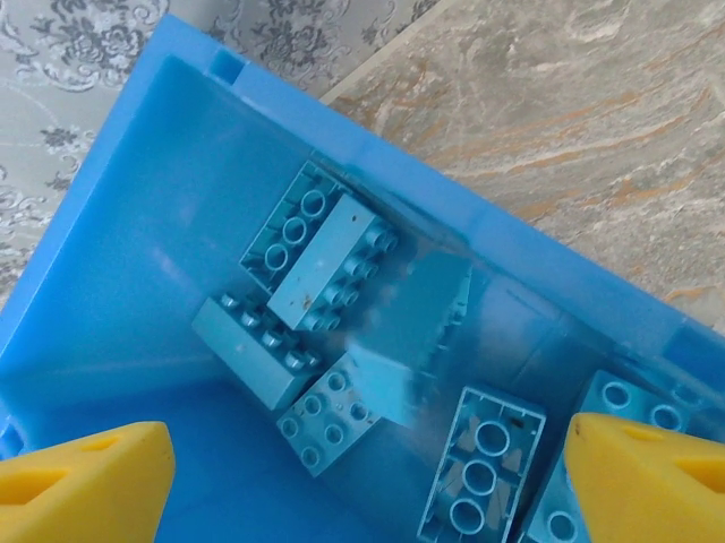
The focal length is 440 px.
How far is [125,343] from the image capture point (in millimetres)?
195

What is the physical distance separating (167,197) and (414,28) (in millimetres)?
159

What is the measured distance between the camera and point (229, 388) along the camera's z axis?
23.8 centimetres

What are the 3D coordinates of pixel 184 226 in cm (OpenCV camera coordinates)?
(-7.4, -1.9, 18.2)

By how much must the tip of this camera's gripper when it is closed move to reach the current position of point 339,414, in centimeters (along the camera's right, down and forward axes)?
(-1.2, 2.8, 10.4)

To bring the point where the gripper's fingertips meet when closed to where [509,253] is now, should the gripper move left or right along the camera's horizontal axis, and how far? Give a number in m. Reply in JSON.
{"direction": "right", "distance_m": 0.029}

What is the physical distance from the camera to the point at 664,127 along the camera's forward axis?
0.597 ft

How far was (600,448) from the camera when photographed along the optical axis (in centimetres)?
8.1

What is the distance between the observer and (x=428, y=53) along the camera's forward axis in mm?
227

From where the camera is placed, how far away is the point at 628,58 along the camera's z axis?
0.190 m

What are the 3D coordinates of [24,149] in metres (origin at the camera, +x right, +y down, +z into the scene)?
(-0.160, -0.058, 0.206)

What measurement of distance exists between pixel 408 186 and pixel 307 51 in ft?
0.559

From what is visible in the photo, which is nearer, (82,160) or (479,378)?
(479,378)

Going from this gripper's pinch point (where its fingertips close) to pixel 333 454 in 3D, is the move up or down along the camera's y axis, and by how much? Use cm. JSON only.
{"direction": "down", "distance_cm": 4.6}

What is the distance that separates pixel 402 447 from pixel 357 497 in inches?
1.34

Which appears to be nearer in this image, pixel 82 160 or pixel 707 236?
pixel 707 236

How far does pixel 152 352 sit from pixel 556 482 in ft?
0.594

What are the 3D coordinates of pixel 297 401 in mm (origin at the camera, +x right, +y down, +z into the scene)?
(-31, 60, 205)

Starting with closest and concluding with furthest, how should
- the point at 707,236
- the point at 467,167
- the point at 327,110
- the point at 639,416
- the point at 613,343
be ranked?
the point at 613,343 < the point at 327,110 < the point at 639,416 < the point at 707,236 < the point at 467,167

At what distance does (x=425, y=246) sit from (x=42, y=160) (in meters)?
0.193

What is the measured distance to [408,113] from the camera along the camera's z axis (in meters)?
0.228

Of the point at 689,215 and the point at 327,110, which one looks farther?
the point at 689,215

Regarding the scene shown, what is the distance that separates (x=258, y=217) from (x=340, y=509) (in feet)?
0.469

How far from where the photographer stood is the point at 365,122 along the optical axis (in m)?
0.237

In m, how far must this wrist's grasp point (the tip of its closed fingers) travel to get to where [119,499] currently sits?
0.047

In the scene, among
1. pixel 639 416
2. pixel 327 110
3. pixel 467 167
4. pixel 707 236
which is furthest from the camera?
pixel 467 167

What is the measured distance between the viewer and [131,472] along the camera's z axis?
7.9 centimetres
